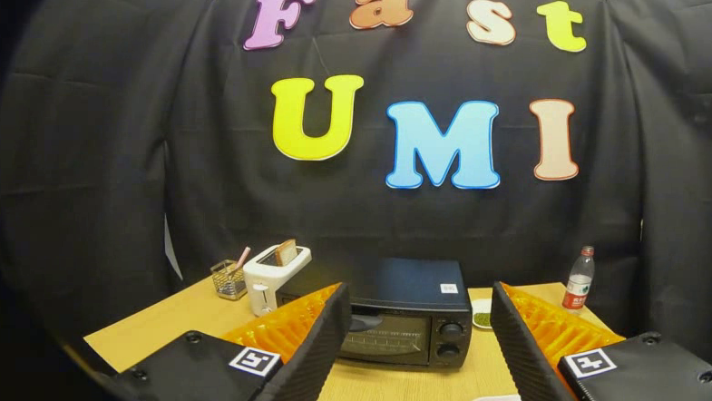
The vector from the white toaster at (275, 275) to the bottle at (579, 281) has a length of 0.70 m.
The toaster oven at (408, 325) appears at a camera distance of 0.44 m.
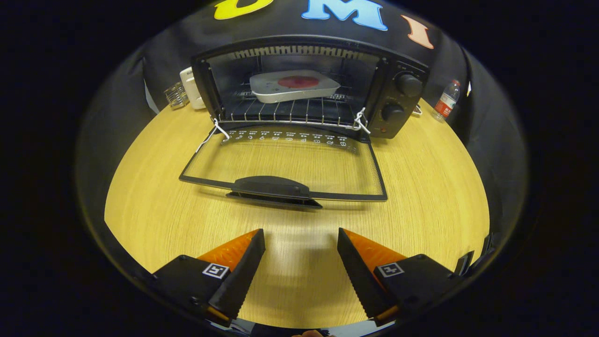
The vector from pixel (415, 208) to the door handle at (273, 187) has a length of 0.22 m.
The black toaster oven at (402, 107) appears at a camera distance of 0.18 m.
